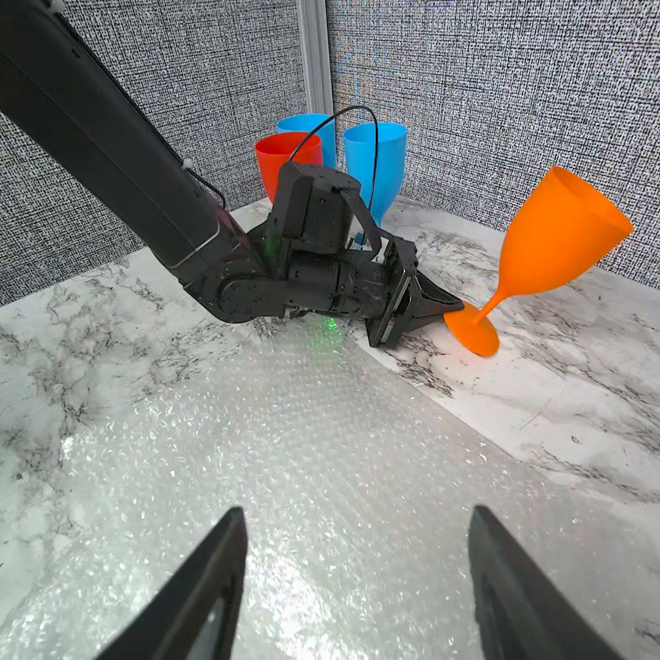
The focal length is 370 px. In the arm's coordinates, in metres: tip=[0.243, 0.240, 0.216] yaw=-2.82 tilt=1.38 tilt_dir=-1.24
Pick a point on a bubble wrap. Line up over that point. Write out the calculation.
Bubble wrap: pixel (297, 434)
Going straight down, the gripper lands: below the picture
Error right in the picture ≈ -0.073 m
Error up in the picture ≈ 0.178 m
Picture right, in the arm's axes = (cos(yaw), sin(yaw)) = (cos(-2.82), sin(-2.82)) = (-0.949, -0.316)
Picture up, in the arm's axes = (-sin(yaw), cos(yaw)) = (0.316, -0.949)
Move = error right × picture right + error up × picture up = -0.073 × (-0.949, -0.316) + 0.178 × (0.316, -0.949) = (0.126, -0.146) m
Goal = tip + move = (0.243, 0.240) + (0.126, -0.146) = (0.369, 0.094) m
Length of the move = √(0.126² + (-0.146)²) = 0.193 m
Already lined up (within 0.02 m)? 0.193 ≥ 0.02, so no
